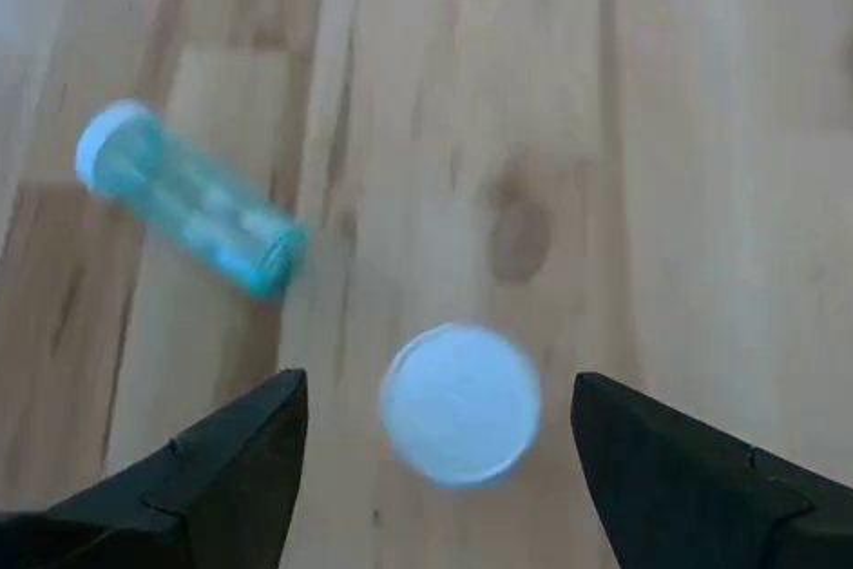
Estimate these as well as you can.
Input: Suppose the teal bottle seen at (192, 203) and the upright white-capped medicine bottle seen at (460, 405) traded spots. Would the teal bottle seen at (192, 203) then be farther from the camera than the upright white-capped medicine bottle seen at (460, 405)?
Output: no
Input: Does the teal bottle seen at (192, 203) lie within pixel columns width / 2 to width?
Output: no
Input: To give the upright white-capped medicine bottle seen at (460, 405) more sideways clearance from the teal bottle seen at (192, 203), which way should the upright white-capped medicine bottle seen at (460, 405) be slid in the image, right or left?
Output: right
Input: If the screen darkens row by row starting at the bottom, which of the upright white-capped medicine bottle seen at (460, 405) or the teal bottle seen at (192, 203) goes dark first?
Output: the upright white-capped medicine bottle
